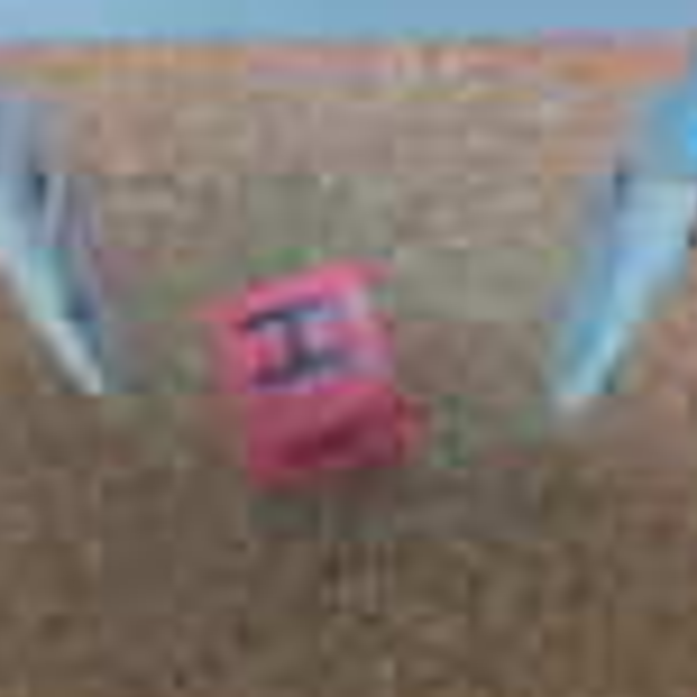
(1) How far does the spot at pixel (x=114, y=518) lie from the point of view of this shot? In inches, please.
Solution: 9.1 in or so.
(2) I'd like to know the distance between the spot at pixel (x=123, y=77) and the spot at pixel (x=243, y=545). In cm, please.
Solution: Roughly 14.3 cm in a straight line.
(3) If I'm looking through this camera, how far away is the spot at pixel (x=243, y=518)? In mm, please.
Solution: It's roughly 228 mm from the lens.
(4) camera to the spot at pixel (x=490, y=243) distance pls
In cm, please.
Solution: The camera is 25.0 cm from the spot at pixel (x=490, y=243).
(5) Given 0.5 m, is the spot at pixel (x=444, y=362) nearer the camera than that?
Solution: Yes.
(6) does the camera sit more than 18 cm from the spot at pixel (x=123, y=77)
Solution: Yes.
